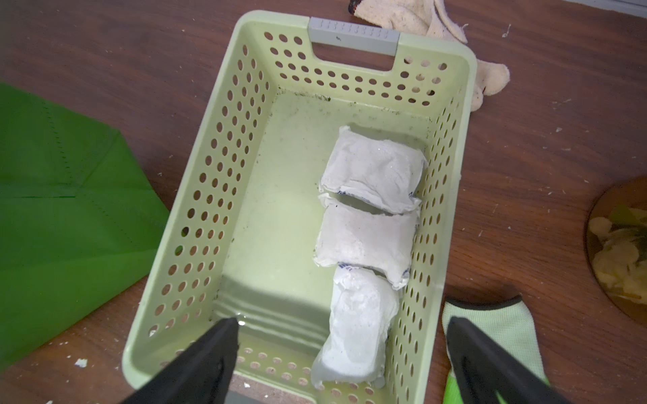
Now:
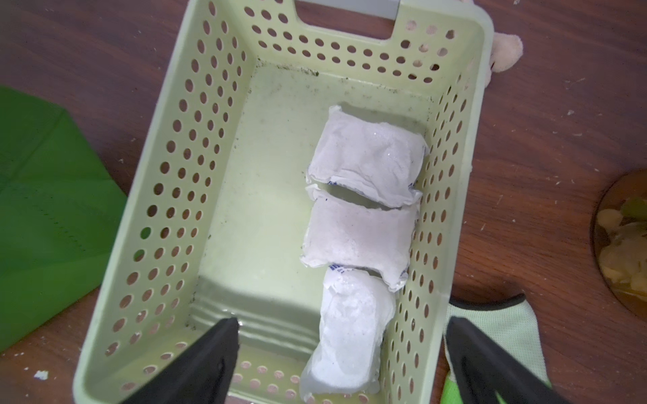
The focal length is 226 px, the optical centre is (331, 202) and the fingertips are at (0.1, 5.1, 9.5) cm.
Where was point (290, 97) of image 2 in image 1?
[305, 119]
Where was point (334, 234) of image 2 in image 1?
[343, 236]
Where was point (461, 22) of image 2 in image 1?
[450, 57]
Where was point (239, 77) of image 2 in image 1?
[263, 103]
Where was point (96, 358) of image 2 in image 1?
[141, 336]
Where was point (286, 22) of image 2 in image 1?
[304, 58]
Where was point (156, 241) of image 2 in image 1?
[192, 240]
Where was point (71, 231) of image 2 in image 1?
[125, 230]
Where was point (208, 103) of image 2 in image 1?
[238, 125]
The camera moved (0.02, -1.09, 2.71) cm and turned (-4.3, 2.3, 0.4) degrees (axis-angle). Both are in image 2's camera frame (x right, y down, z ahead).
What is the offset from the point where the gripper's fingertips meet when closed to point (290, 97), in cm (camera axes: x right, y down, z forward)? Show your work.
Same point in image 1: (305, 119)
Lens distortion: small
Without the rotation = (305, 119) rotated by (4.3, -2.3, -0.4) degrees = (294, 99)
Disparity in x = 294 - 290 = 4 px, too small to triangulate
Depth by eye: about 23.7 cm
Right of the camera: about -4.3 cm
Down from the camera: about -10.3 cm
Offset = (right, down, depth) - fingertips = (-4.3, -10.3, 23.7) - (0.1, 5.1, 9.5) = (-4.4, -15.4, 14.2) cm
Would the fingertips close on that exact spot? no
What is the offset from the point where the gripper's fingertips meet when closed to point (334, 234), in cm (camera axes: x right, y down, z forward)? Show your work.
Same point in image 1: (343, 236)
Lens distortion: small
Without the rotation = (343, 236) rotated by (4.3, -2.3, -0.4) degrees = (334, 219)
Disparity in y = 219 - 234 = -15 px
Pixels from centre = 219 - 202 = 17 px
Depth = (focal length * move down - pixels from centre * move ahead) / disparity = (226 * (-1.09) - 17 * 2.71) / (-15) = (-246.34 - 46.07) / (-15) = -292.41 / (-15) = 19.5 cm
Right of the camera: about 0.3 cm
Down from the camera: about 2.6 cm
Offset = (right, down, depth) - fingertips = (0.3, 2.6, 19.5) - (0.1, 5.1, 9.5) = (0.2, -2.5, 10.0) cm
Would the fingertips close on that exact spot? no
